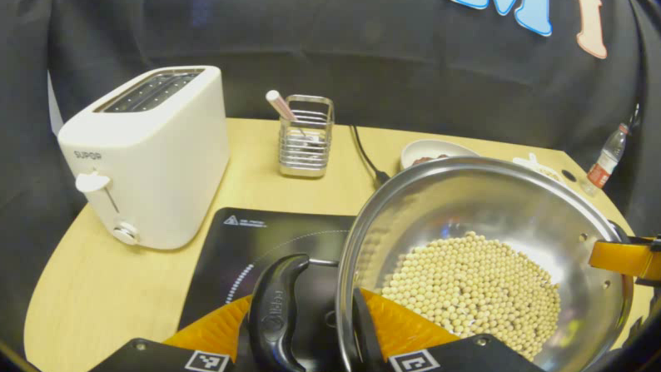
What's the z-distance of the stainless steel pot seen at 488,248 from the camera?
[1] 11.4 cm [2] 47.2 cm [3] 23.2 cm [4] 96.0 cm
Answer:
3
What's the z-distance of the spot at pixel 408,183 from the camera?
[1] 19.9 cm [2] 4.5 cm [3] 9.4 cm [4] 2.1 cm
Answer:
1
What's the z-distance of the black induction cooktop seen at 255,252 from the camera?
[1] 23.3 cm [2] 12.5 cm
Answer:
1
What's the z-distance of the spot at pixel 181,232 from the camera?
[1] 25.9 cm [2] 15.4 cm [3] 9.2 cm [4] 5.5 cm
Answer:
1
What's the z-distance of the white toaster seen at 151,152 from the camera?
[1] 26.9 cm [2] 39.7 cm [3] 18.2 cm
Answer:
3
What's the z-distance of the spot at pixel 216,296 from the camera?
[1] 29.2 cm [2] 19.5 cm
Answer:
2
